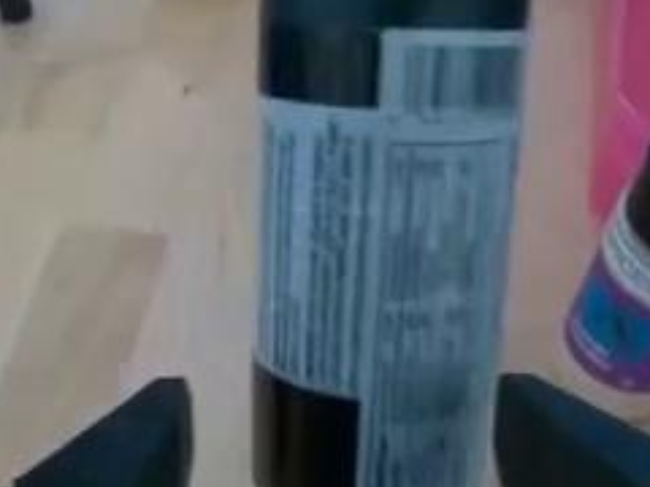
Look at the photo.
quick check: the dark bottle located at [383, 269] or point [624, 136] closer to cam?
dark bottle located at [383, 269]

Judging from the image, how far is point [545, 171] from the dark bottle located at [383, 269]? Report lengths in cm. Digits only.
31.9

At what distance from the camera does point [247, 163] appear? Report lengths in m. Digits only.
0.404

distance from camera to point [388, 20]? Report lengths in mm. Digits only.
97

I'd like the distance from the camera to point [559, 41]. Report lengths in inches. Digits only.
18.4

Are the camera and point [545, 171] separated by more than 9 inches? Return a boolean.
True

